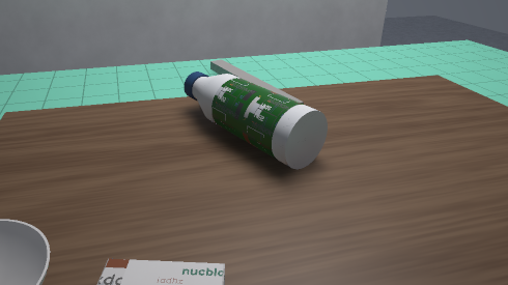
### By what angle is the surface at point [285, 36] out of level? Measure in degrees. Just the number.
90

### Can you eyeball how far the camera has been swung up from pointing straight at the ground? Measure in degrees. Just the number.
61

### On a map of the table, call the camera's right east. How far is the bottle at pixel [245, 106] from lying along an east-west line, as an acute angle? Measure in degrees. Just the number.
48

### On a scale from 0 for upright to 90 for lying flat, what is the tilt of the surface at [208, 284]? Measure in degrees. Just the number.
90

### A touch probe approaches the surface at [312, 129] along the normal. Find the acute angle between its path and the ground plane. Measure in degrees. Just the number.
0

